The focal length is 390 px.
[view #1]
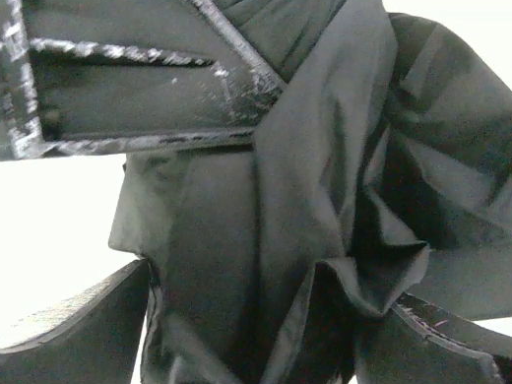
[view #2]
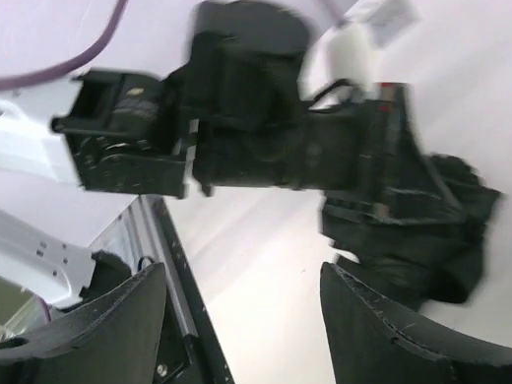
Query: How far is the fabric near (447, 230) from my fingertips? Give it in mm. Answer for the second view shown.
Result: Distance from the fingertips to the fabric near (447, 230): 214 millimetres.
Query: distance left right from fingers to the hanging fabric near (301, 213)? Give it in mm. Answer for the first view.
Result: The lateral offset of the hanging fabric near (301, 213) from the gripper fingertips is 19 millimetres right.
